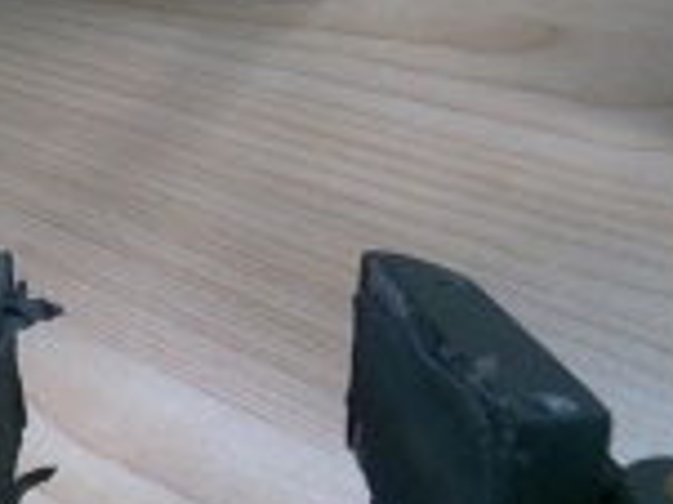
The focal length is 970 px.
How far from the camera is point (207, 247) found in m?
0.196

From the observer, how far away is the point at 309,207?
19.7 centimetres

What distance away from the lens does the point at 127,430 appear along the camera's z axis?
0.181 metres

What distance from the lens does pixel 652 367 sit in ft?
0.571

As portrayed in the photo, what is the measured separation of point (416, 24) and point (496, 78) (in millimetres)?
22

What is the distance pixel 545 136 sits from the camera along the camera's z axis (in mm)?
196

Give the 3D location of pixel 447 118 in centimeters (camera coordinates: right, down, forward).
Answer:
(2.0, -2.6, 20.1)

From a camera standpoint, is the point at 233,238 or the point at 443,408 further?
the point at 233,238

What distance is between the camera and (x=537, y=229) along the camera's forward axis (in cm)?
18.8

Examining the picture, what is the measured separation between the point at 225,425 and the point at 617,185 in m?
0.083

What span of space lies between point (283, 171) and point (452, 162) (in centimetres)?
3.3

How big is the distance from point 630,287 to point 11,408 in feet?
0.406

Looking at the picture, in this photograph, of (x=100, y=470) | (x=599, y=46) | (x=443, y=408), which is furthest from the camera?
(x=599, y=46)

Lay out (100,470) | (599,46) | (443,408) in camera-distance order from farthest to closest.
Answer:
(599,46) → (100,470) → (443,408)

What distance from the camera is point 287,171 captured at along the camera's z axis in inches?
7.90

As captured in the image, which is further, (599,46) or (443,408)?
(599,46)

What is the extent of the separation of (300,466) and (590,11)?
0.348 ft

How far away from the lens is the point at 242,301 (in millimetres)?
189

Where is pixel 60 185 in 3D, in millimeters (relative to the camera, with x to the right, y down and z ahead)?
(-61, -15, 208)

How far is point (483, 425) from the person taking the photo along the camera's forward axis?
77 mm

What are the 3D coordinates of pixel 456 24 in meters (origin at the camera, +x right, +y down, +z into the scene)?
(0.023, -0.046, 0.211)

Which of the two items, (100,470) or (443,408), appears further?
(100,470)

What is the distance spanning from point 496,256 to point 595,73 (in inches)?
1.66
